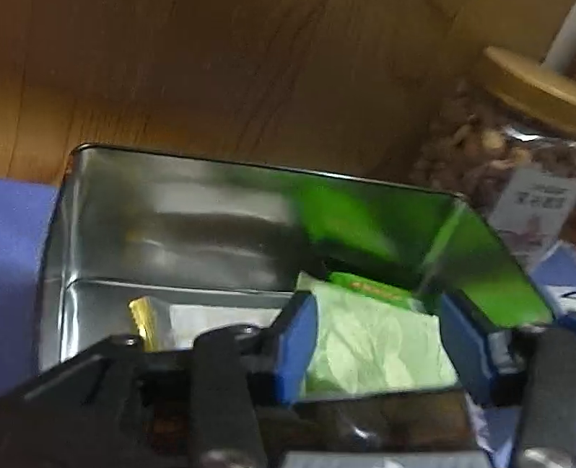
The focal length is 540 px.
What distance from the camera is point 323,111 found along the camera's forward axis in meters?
0.353

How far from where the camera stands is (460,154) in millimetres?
313

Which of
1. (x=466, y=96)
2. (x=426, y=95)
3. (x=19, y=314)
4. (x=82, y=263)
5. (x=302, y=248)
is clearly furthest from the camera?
(x=426, y=95)

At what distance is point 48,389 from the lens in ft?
0.269

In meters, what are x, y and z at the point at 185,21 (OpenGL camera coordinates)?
(-0.063, 0.120, -0.293)

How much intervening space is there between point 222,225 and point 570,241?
0.340 m

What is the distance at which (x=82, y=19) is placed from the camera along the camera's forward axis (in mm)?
280

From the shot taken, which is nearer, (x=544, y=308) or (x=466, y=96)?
(x=544, y=308)

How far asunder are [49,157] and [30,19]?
9.2 cm

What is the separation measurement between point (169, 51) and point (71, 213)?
0.136 m

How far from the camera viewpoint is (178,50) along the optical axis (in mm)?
305

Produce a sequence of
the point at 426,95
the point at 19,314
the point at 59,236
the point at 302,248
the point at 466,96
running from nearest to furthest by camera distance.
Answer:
1. the point at 59,236
2. the point at 19,314
3. the point at 302,248
4. the point at 466,96
5. the point at 426,95

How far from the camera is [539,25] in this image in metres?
0.328

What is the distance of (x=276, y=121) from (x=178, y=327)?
0.530 ft

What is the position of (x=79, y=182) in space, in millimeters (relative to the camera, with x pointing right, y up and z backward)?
(-89, 20, -217)

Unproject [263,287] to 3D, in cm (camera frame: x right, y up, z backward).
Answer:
(-1.3, -2.9, -29.2)

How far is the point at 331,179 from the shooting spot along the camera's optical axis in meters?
0.256

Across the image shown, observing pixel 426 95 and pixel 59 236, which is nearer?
pixel 59 236

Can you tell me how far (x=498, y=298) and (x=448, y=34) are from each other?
0.594ft

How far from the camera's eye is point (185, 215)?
0.817ft

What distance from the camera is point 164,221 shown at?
248mm

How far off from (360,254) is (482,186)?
84mm

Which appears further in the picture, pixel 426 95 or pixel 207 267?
pixel 426 95
